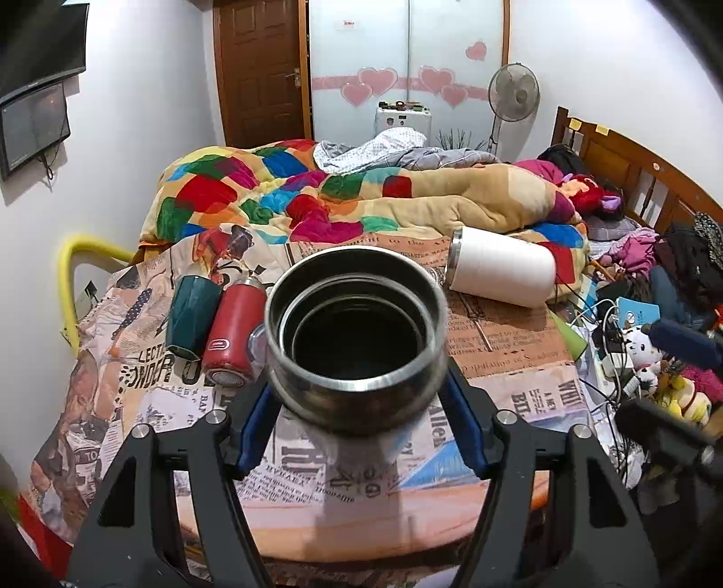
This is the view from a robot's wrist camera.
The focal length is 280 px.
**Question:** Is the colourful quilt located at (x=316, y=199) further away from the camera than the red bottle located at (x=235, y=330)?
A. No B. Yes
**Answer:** B

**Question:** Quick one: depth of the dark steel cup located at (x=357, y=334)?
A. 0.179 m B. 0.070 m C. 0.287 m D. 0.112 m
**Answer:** D

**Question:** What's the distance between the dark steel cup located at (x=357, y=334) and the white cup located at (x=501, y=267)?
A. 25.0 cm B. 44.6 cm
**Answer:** A

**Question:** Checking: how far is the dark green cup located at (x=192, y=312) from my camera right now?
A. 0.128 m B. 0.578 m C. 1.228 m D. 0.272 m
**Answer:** D

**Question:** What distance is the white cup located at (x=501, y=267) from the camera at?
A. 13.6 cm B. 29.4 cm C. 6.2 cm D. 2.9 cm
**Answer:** B

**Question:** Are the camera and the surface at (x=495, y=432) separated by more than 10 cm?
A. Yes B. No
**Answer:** B

